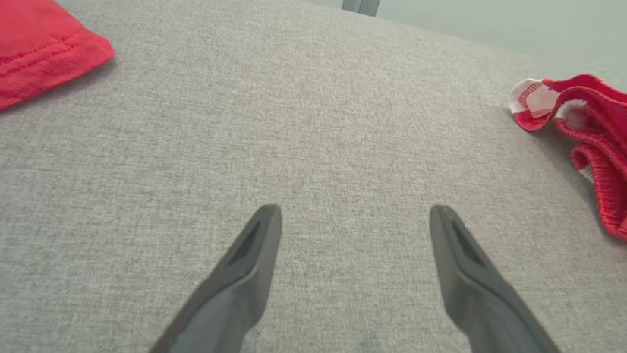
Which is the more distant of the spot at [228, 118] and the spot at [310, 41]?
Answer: the spot at [310, 41]
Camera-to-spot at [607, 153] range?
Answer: about 21.1 centimeters
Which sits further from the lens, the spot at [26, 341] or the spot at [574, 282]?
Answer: the spot at [574, 282]
